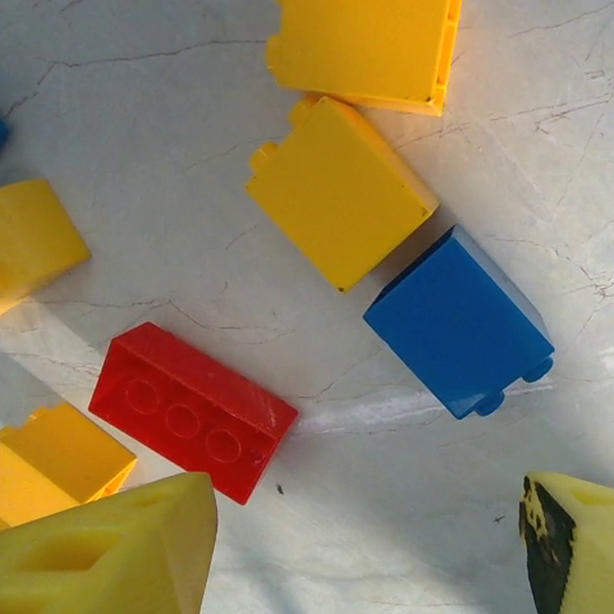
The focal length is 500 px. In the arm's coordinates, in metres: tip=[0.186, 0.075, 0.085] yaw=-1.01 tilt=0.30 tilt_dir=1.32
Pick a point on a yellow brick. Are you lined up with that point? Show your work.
Yellow brick: pixel (380, 54)
Spot straight below the gripper: (413, 359)
Offset right in the image ≈ -0.005 m
Offset up in the image ≈ 0.084 m
Image right, in the arm's axes = (cos(yaw), sin(yaw)) = (cos(-1.01), sin(-1.01)) = (0.532, -0.847)
Image up, in the arm's axes = (-sin(yaw), cos(yaw)) = (0.847, 0.532)
Move = offset right · image right + offset up · image up = -0.005 · (0.532, -0.847) + 0.084 · (0.847, 0.532) = (0.068, 0.049) m
Target = tip + move = (0.186, 0.075) + (0.068, 0.049) = (0.254, 0.124) m
Length of the move = √(0.068² + 0.049²) = 0.084 m
Lined up (within 0.02 m)? 0.084 ≥ 0.02, so no
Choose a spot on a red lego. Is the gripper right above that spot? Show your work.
Red lego: pixel (204, 416)
Spot straight below the gripper: (413, 359)
Offset right in the image ≈ -0.066 m
Offset up in the image ≈ -0.016 m
Image right, in the arm's axes = (cos(yaw), sin(yaw)) = (cos(-1.01), sin(-1.01)) = (0.532, -0.847)
Image up, in the arm's axes = (-sin(yaw), cos(yaw)) = (0.847, 0.532)
Move = offset right · image right + offset up · image up = -0.066 · (0.532, -0.847) + (-0.016) · (0.847, 0.532) = (-0.049, 0.047) m
Target = tip + move = (0.186, 0.075) + (-0.049, 0.047) = (0.137, 0.122) m
Length of the move = √((-0.049)² + 0.047²) = 0.068 m
Lined up (within 0.02 m)? 0.068 ≥ 0.02, so no
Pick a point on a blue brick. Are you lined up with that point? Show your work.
Blue brick: pixel (450, 316)
Spot straight below the gripper: (413, 359)
Offset right in the image ≈ 0.013 m
Offset up in the image ≈ 0.024 m
Image right, in the arm's axes = (cos(yaw), sin(yaw)) = (cos(-1.01), sin(-1.01)) = (0.532, -0.847)
Image up, in the arm's axes = (-sin(yaw), cos(yaw)) = (0.847, 0.532)
Move = offset right · image right + offset up · image up = 0.013 · (0.532, -0.847) + 0.024 · (0.847, 0.532) = (0.027, 0.002) m
Target = tip + move = (0.186, 0.075) + (0.027, 0.002) = (0.213, 0.077) m
Length of the move = √(0.027² + 0.002²) = 0.027 m
Lined up (within 0.02 m)? 0.027 ≥ 0.02, so no
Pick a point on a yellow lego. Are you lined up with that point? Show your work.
Yellow lego: pixel (334, 186)
Spot straight below the gripper: (413, 359)
Offset right in the image ≈ -0.017 m
Offset up in the image ≈ 0.056 m
Image right, in the arm's axes = (cos(yaw), sin(yaw)) = (cos(-1.01), sin(-1.01)) = (0.532, -0.847)
Image up, in the arm's axes = (-sin(yaw), cos(yaw)) = (0.847, 0.532)
Move = offset right · image right + offset up · image up = -0.017 · (0.532, -0.847) + 0.056 · (0.847, 0.532) = (0.038, 0.044) m
Target = tip + move = (0.186, 0.075) + (0.038, 0.044) = (0.224, 0.119) m
Length of the move = √(0.038² + 0.044²) = 0.058 m
Lined up (within 0.02 m)? 0.058 ≥ 0.02, so no
